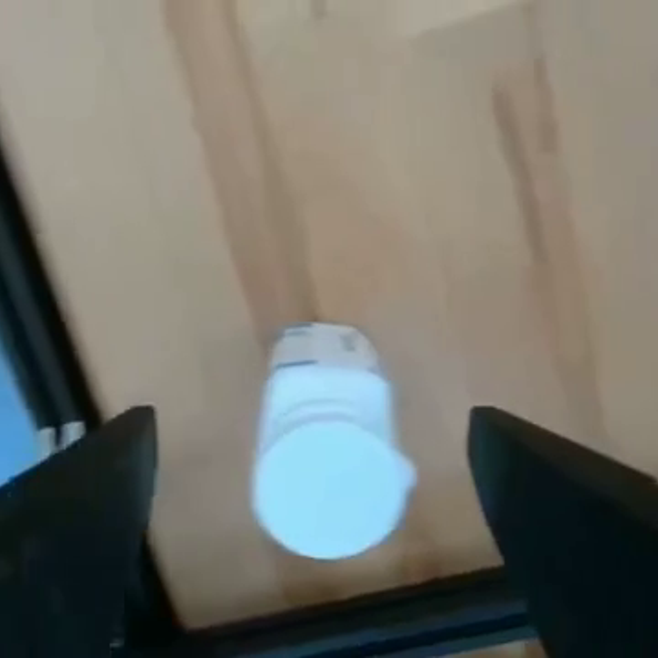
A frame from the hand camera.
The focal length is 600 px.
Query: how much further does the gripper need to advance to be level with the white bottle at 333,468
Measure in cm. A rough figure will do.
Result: 3 centimeters
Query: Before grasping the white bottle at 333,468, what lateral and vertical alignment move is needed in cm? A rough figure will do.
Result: right by 1 centimeter, down by 3 centimeters
